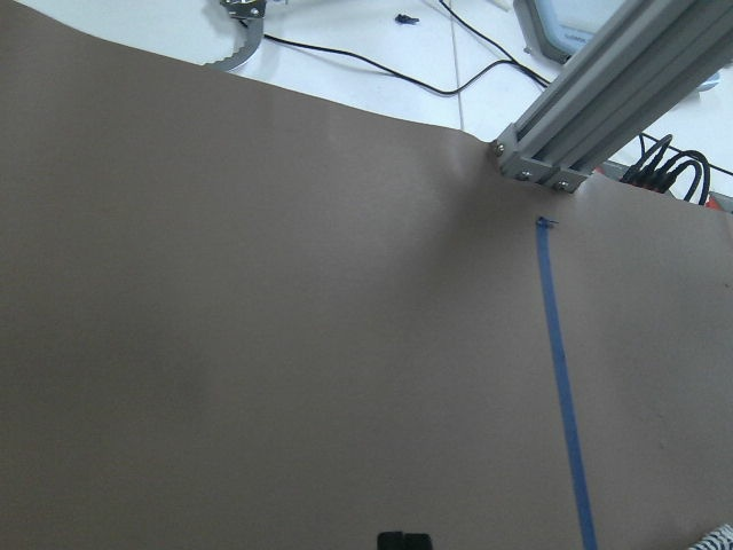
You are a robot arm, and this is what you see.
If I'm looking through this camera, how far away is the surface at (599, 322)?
around 37.0 centimeters
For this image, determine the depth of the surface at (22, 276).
around 24.9 centimeters
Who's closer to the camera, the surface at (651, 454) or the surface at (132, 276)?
the surface at (132, 276)
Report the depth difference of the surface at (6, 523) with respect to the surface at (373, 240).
around -11.8 centimeters
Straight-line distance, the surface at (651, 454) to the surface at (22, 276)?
around 37.4 centimeters
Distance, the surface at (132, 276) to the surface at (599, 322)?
around 30.0 centimeters
